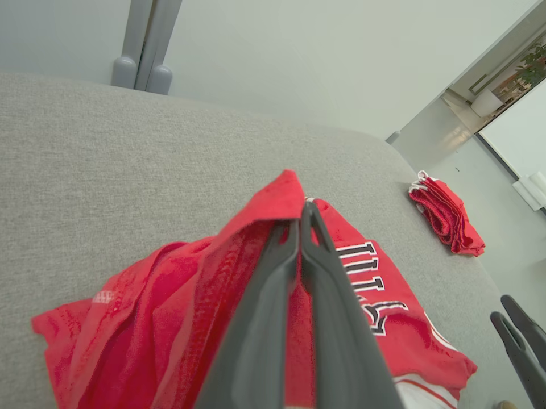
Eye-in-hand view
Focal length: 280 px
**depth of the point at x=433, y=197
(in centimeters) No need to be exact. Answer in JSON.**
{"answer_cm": 47}

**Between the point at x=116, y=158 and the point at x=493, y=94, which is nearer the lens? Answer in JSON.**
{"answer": "point at x=116, y=158"}

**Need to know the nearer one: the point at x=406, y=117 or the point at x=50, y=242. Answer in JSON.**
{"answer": "point at x=50, y=242"}

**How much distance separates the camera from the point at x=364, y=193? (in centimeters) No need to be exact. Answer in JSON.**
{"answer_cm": 42}

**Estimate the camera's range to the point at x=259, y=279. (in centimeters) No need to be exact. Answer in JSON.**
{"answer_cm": 7}

